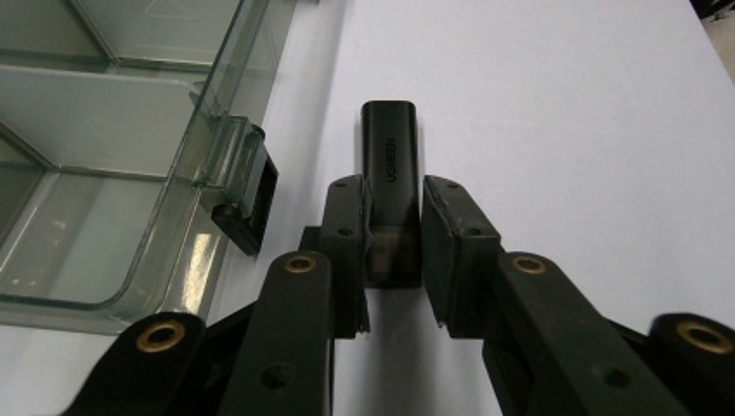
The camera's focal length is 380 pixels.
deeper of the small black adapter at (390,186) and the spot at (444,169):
The spot at (444,169).
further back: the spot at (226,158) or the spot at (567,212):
The spot at (567,212).
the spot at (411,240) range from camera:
9.8 centimetres.
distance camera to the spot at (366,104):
12.3 centimetres.
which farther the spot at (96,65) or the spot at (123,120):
The spot at (96,65).
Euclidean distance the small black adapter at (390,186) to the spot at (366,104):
3.4 centimetres.
